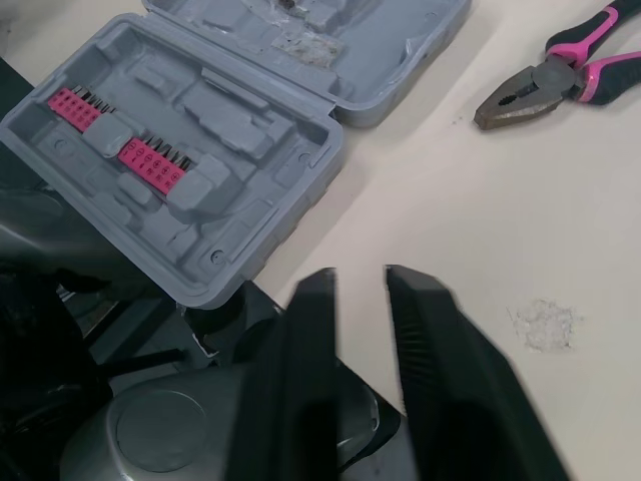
Question: Please give distance of the spot at (385, 211) from the spot at (172, 133). Measure in inches.
Answer: 5.3

Question: Distance of the spot at (107, 451) from camera < 4.3 inches? (yes/no)
Answer: no

Question: Taking 6.6 inches as the threshold, is the spot at (410, 287) beyond it from the camera? (yes/no)
Answer: no

